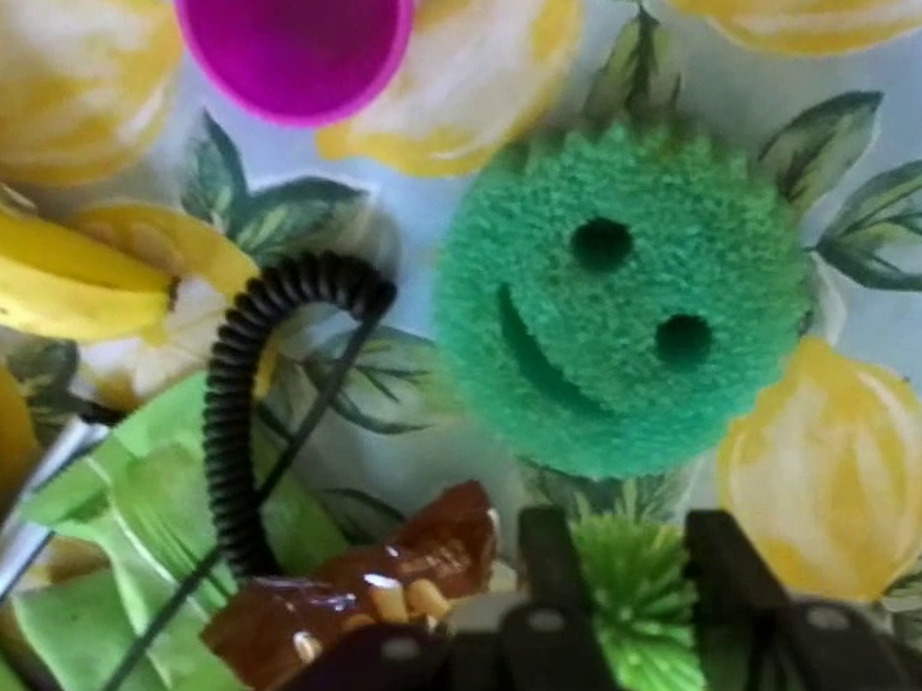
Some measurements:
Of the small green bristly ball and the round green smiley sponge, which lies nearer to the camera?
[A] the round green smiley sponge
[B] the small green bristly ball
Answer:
[B]
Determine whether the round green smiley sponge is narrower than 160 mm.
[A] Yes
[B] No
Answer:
[A]
